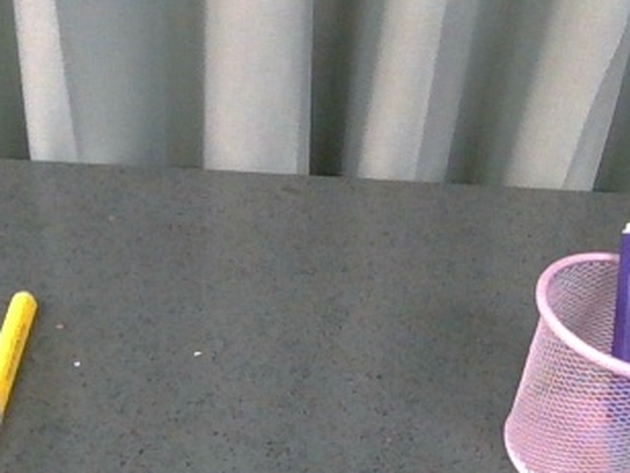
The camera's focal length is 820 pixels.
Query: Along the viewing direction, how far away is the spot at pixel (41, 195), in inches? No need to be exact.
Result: 24 inches
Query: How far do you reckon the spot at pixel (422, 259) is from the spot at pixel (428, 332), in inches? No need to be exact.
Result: 3 inches
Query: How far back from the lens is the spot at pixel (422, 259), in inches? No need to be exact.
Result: 23 inches
